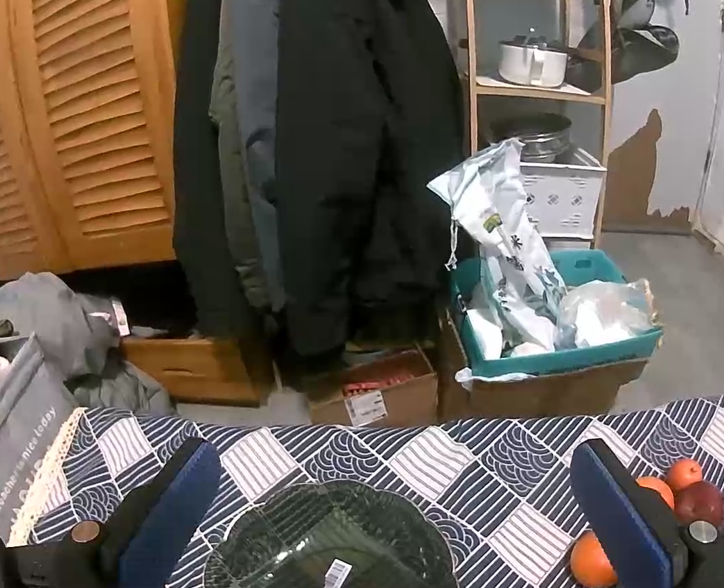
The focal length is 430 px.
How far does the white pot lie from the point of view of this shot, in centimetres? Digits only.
71.4
